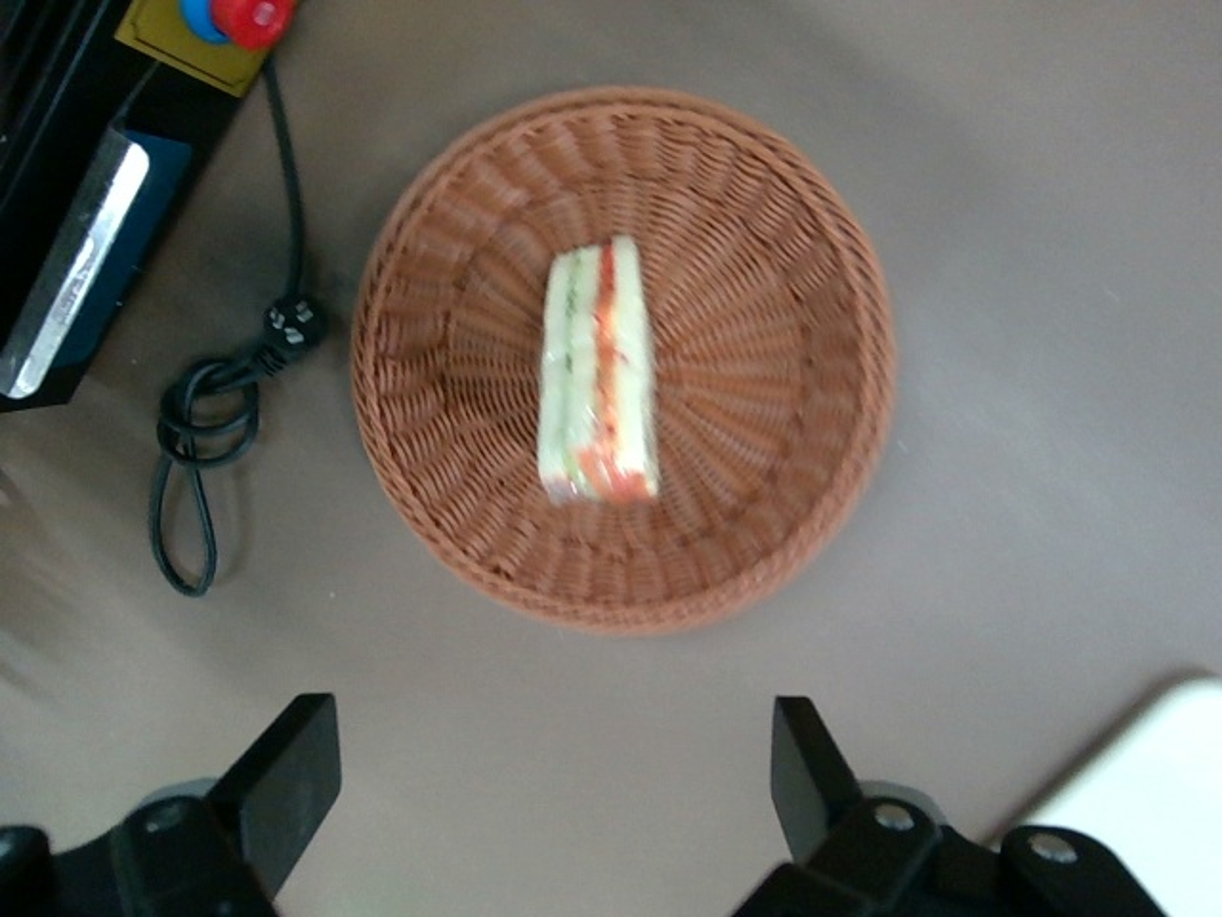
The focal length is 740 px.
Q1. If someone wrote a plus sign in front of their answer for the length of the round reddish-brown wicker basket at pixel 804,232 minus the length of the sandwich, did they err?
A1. no

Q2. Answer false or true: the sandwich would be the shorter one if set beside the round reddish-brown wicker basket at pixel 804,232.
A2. true

